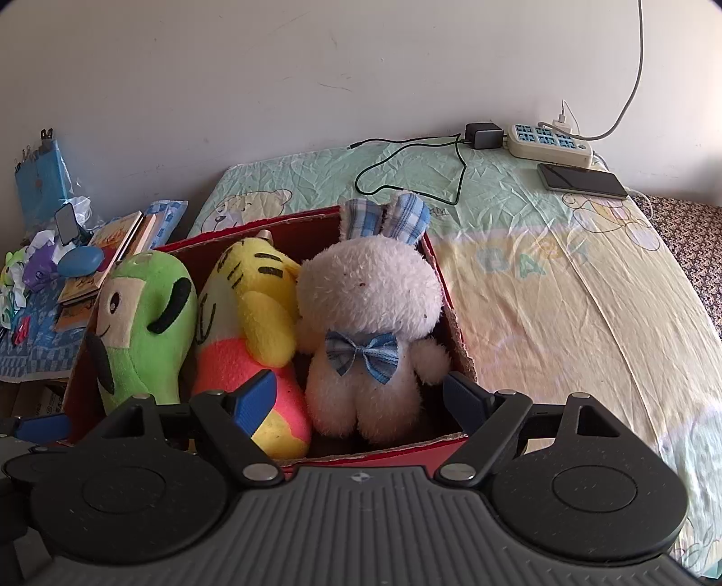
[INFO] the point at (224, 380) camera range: 18.4 cm
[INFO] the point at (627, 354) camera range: 27.1 cm
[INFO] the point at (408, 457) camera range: 14.8 cm
